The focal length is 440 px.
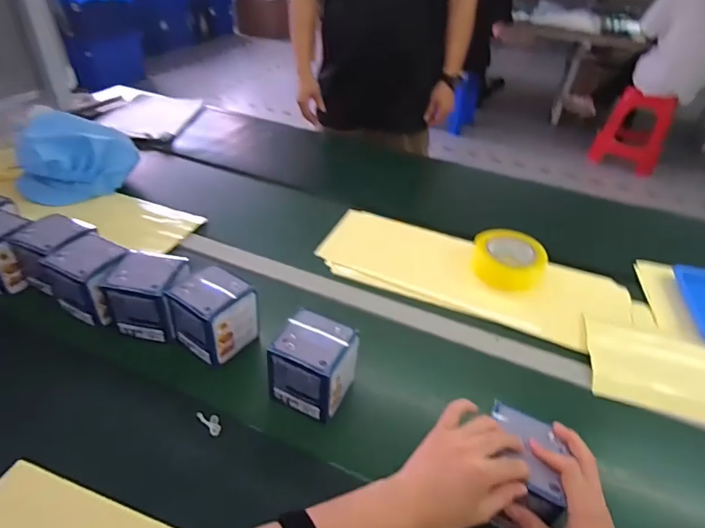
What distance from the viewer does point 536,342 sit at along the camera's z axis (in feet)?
2.18

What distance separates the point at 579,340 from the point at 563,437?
0.28 meters

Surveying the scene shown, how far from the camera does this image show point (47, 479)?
1.505 feet

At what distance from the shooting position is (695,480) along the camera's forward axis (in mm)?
553

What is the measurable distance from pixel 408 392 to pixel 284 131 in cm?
81.8

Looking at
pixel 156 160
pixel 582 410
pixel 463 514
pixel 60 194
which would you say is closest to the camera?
pixel 463 514

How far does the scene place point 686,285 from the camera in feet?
2.48

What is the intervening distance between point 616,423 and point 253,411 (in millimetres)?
503

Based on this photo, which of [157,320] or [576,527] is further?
[157,320]

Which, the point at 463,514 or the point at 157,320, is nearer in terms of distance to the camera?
the point at 463,514

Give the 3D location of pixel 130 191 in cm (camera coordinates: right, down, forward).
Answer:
(-47.8, -15.7, 95.2)

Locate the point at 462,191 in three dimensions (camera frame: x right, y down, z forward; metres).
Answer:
(0.268, -0.178, 1.077)

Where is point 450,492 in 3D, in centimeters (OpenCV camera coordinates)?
(7.7, 18.1, 35.0)

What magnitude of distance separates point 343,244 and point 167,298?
1.180 feet

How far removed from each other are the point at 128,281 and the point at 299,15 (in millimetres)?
997

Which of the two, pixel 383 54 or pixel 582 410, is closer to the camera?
pixel 582 410

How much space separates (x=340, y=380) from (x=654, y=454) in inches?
16.97

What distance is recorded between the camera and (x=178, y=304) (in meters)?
0.56

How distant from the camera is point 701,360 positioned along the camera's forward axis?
0.65 metres

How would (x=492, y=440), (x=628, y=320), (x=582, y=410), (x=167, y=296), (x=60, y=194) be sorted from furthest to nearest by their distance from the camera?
(x=60, y=194) → (x=628, y=320) → (x=582, y=410) → (x=167, y=296) → (x=492, y=440)

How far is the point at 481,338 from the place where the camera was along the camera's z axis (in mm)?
675

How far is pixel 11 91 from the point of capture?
3.497 feet

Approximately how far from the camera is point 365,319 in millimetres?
709
